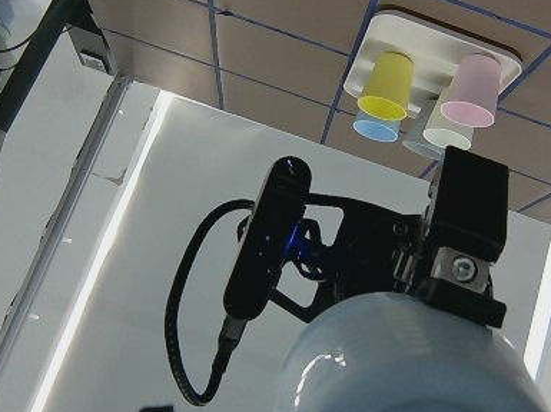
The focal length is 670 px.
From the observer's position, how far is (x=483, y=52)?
0.888 meters

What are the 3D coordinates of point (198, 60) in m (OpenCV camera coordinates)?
(-0.148, -0.279, 1.283)

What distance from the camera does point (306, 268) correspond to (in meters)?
0.343

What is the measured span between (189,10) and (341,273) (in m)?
0.863

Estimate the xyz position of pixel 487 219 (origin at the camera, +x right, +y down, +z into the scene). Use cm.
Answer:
(7.7, 0.5, 23.8)

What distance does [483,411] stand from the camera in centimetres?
14.3

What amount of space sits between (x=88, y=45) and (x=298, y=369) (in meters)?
1.343

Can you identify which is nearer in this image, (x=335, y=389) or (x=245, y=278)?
(x=335, y=389)

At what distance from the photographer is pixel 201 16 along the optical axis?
109.3 centimetres

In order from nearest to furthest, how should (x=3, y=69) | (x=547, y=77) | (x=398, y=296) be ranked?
(x=398, y=296)
(x=547, y=77)
(x=3, y=69)

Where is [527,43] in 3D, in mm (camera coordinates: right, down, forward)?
(327, -211, 837)

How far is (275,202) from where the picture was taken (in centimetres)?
33.8

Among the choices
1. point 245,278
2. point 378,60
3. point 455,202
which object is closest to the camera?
point 455,202

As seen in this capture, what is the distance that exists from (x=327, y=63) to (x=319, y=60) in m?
0.013

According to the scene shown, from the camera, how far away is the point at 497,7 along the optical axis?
2.587ft

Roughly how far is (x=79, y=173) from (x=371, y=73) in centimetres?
71.8

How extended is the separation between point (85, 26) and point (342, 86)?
53.0 centimetres

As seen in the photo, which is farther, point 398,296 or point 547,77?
point 547,77

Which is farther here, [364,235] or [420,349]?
[364,235]

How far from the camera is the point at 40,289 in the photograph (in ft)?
4.651

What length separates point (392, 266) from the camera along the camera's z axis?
0.993ft

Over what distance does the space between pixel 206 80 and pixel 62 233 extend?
17.25 inches

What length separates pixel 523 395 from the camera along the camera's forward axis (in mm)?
147
